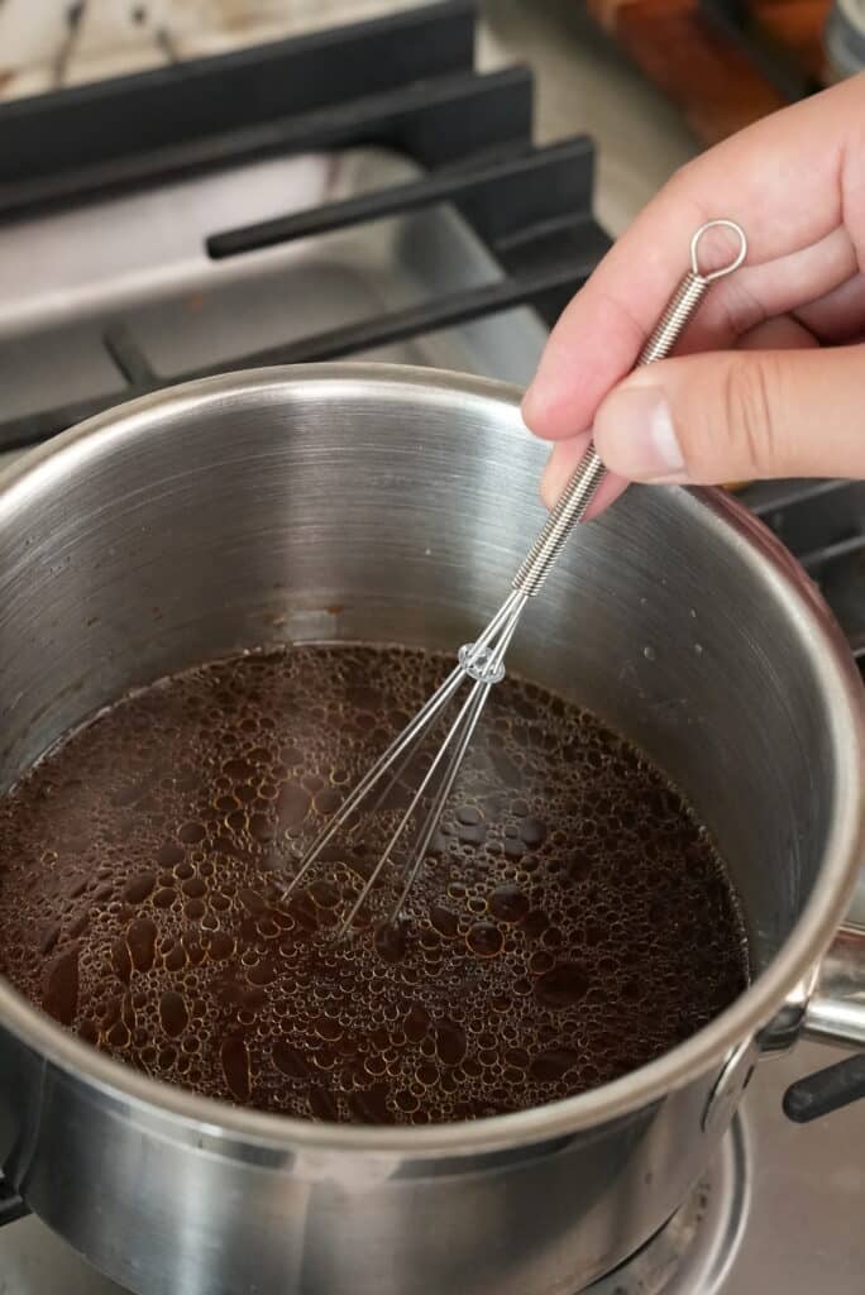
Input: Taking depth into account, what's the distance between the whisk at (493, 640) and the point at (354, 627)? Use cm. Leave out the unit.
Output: 3.3
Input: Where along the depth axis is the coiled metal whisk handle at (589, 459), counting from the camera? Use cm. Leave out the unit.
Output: 39.9
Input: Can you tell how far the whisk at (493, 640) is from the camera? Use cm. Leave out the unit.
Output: 45.6
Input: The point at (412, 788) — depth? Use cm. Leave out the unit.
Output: 45.5
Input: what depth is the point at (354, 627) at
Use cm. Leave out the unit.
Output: 47.6
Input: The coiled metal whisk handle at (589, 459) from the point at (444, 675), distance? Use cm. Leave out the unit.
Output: 8.6
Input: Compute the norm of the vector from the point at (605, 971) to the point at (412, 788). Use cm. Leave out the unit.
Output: 5.3
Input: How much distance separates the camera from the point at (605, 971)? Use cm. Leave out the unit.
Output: 42.5
